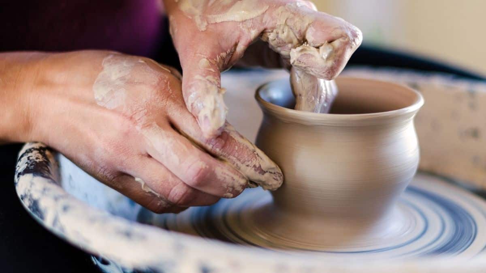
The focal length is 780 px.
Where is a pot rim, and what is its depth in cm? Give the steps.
Location: (339, 117)
Opposite edges: (262, 108), (422, 104)
Span in the image = √((422 - 262)² + (108 - 104)²) = 160 px
Physical span ≈ 11.2 cm
Depth = focal length · physical span / span in the image = 780 · 11.2 / 160 = 54.6 cm
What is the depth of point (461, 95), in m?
0.74
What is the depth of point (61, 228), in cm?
44.8
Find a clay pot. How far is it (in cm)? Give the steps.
Location: (338, 164)
Opposite edges: (289, 246), (386, 83)
Span in the image = √((386 - 289)² + (246 - 83)²) = 190 px
Physical span ≈ 13.8 cm
Depth = focal length · physical span / span in the image = 780 · 13.8 / 190 = 56.7 cm
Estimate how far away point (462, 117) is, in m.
0.75
